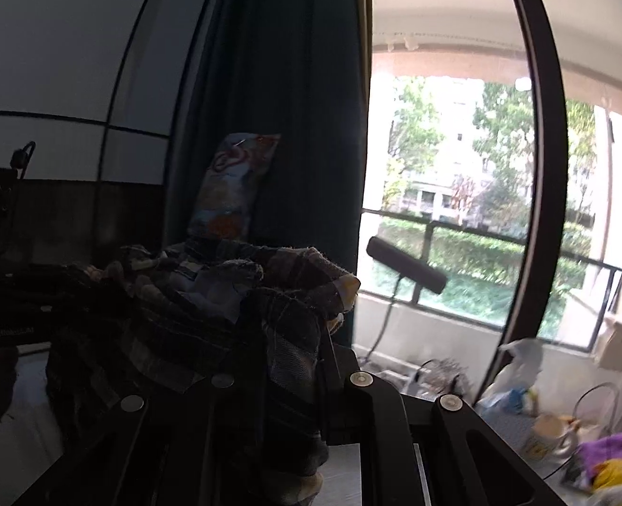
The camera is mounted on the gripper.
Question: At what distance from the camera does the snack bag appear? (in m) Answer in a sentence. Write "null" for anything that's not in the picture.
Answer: The snack bag sits about 0.651 m away.

